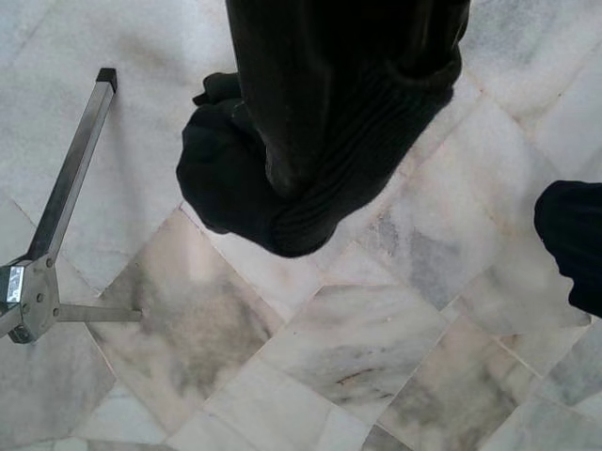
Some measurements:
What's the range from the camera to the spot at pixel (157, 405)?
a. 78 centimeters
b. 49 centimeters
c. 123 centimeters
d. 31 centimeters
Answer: a.
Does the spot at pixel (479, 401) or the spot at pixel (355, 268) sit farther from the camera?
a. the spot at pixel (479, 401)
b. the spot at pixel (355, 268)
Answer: a.
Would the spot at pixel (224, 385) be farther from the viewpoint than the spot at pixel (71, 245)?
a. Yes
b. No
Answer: a.
